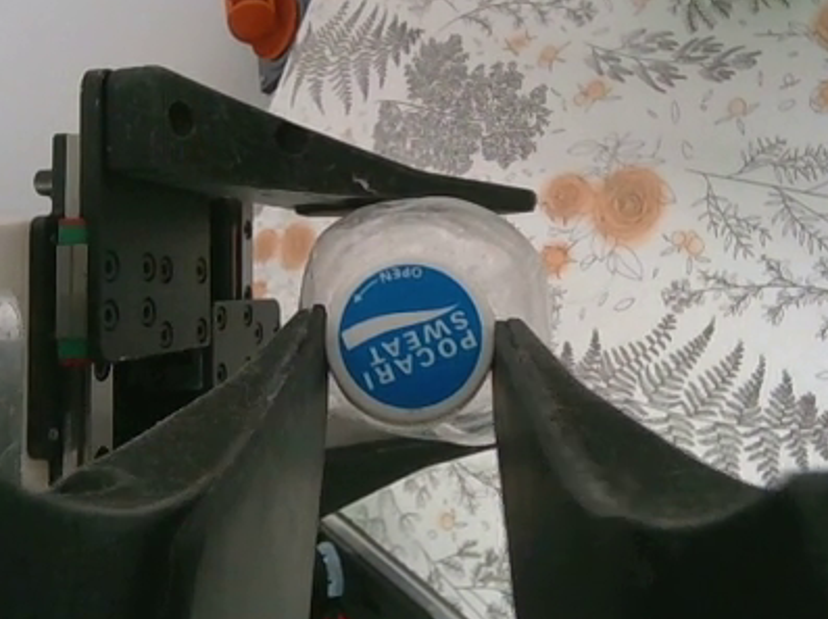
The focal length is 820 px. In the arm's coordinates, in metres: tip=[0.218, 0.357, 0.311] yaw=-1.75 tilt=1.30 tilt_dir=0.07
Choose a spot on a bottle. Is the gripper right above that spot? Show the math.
Bottle: pixel (414, 280)
Where the gripper would land: (411, 331)
Offset right in the picture ≈ 0.009 m
Offset up in the picture ≈ 0.006 m
Picture right, in the arm's axes = (cos(yaw), sin(yaw)) = (cos(-1.75), sin(-1.75)) = (-0.178, -0.984)
Picture up, in the arm's axes = (-sin(yaw), cos(yaw)) = (0.984, -0.178)
Move = offset right × picture right + offset up × picture up = 0.009 × (-0.178, -0.984) + 0.006 × (0.984, -0.178) = (0.004, -0.010) m
New position = tip + move = (0.218, 0.357) + (0.004, -0.010) = (0.222, 0.347) m
Distance to move = √(0.004² + (-0.010)²) = 0.011 m
Lined up (within 0.02 m)? 0.011 < 0.02, so yes
